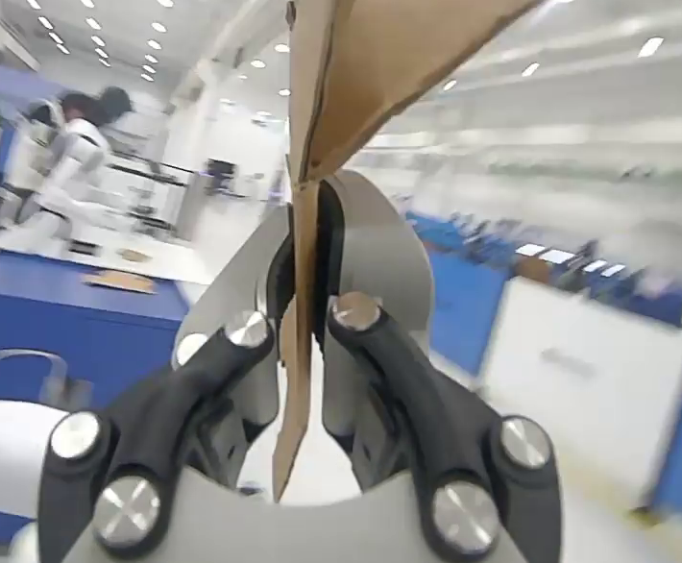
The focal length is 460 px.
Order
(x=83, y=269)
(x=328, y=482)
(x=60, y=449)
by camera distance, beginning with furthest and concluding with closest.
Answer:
(x=328, y=482), (x=83, y=269), (x=60, y=449)

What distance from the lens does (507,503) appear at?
72 mm

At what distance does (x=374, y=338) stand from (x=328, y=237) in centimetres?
3.3

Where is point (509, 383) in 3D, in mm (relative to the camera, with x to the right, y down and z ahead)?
(1388, 802, 4061)

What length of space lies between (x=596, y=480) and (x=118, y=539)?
3957mm

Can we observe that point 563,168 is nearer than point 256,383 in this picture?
No

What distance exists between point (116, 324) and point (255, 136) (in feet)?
19.674

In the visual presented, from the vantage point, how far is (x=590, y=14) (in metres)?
4.281

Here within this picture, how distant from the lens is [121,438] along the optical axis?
0.233 ft

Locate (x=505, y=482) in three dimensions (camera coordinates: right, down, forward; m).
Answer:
(0.024, 0.028, 0.073)

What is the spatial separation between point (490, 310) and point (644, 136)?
239.6 cm

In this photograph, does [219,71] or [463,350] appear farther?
[219,71]

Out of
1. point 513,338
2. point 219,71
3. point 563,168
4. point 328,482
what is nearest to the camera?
point 328,482

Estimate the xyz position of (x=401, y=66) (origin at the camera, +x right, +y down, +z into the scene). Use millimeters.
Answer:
(14, -46, 94)

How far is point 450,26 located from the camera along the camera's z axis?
0.092 m

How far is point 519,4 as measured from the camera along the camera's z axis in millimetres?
89

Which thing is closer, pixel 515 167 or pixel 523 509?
pixel 523 509

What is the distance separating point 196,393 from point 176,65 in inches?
324.12

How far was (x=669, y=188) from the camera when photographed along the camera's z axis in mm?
4424

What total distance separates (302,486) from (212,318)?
8.173ft

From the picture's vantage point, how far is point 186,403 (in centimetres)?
7.5

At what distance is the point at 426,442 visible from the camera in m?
0.073

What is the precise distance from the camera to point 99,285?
143.5 cm
